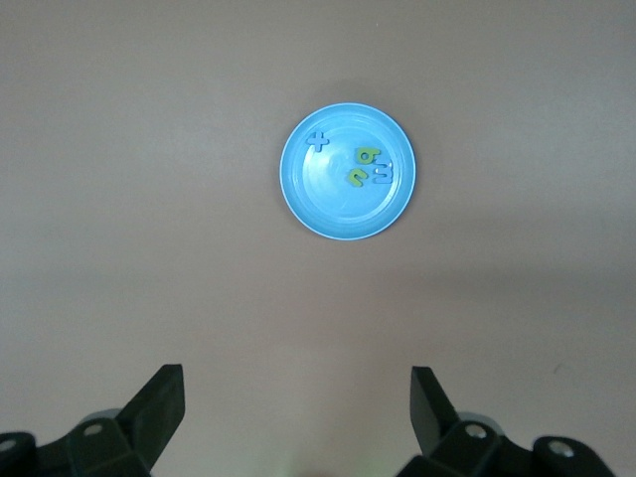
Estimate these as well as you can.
how far away is the blue cross at pixel (318,139) from the camera in this shot
Tell me briefly.
About 57.6 cm.
how far away is point (491,56) from the camera in this shot
Tell me briefly.
About 54.3 cm.
how far away is point (380,361) from the camera in this shot
Tell me briefly.
About 63.7 cm.
how far away is point (306,278) from the camera in this shot
Tell me briefly.
About 62.5 cm.
how far away is point (583,32) from the camera in this shot
Tell me briefly.
About 52.7 cm.
how far away is point (275,236) from the camera in this shot
Tell me briefly.
About 61.7 cm.
How far is the blue cross at pixel (318,139) from point (491,56)? Tell me briefly.
Estimated: 27.2 cm.
